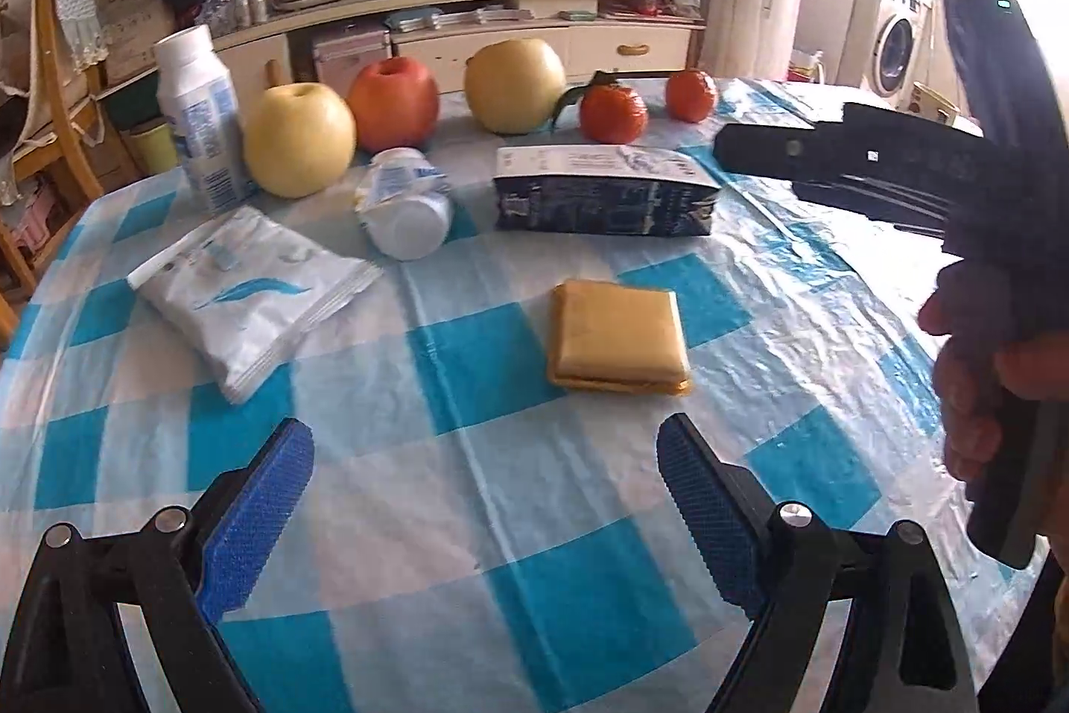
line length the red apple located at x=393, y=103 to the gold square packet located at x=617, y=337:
0.227 m
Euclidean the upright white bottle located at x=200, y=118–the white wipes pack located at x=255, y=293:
0.146 m
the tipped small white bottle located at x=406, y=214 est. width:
0.051 m
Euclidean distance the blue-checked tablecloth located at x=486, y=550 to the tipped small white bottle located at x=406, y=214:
0.162 m
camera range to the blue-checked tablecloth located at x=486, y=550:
0.139 m
